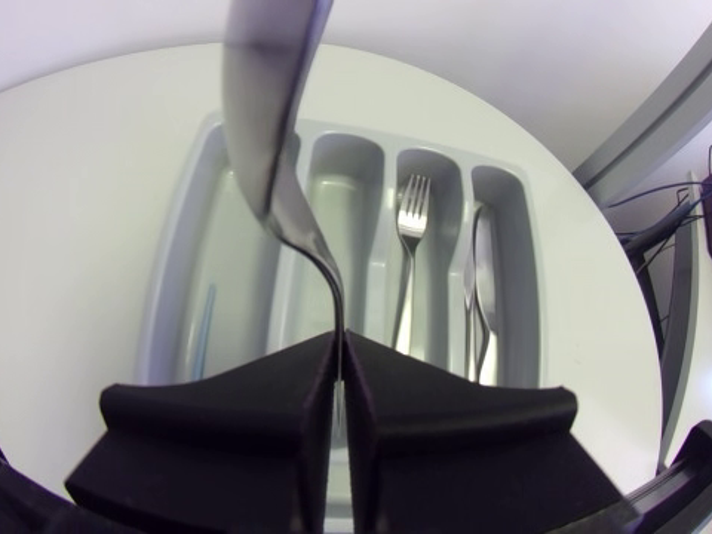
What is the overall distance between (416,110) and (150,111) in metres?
0.30

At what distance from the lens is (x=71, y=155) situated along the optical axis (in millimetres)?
258

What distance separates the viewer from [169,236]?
0.20 m

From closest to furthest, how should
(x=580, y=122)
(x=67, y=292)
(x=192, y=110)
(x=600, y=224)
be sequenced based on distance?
(x=67, y=292) → (x=192, y=110) → (x=600, y=224) → (x=580, y=122)

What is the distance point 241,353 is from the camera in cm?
23.3

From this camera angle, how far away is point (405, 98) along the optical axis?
1.179 ft

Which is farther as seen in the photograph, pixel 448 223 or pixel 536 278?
pixel 448 223

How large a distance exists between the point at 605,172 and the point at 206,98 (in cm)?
51.1

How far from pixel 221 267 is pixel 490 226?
245 millimetres

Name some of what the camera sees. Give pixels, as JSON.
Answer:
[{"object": "spoon", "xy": [270, 103]}]

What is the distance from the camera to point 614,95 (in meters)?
0.47

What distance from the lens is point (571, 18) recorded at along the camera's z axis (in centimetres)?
33.0

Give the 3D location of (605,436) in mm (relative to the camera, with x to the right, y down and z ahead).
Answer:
(274, 189, 258)

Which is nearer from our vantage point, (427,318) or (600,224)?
(427,318)

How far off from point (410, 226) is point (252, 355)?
167mm

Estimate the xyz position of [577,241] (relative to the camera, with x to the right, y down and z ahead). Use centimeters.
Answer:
(26.4, -2.7, 33.8)

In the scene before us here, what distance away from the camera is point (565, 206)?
13.90 inches

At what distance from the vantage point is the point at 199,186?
0.23 meters
